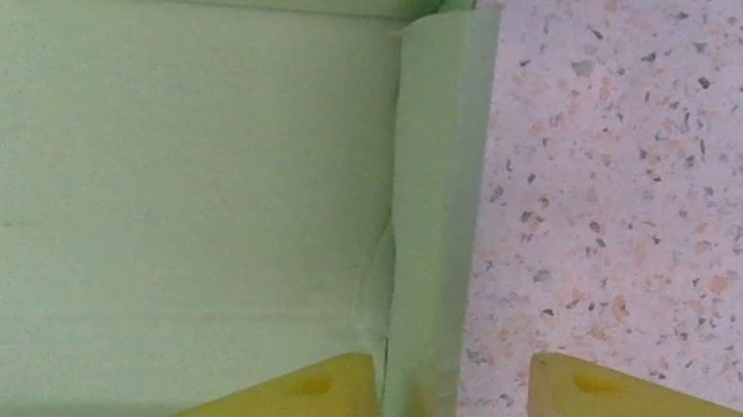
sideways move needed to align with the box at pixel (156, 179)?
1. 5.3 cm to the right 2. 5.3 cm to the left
2
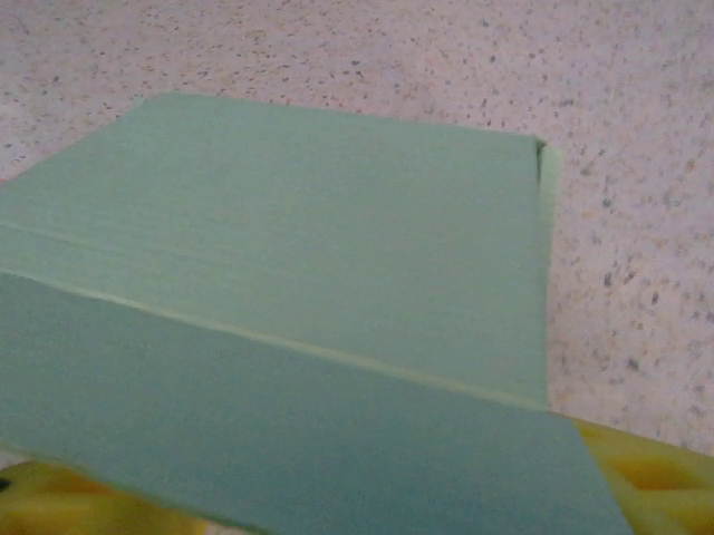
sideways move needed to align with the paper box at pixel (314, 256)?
1.2 cm to the left.
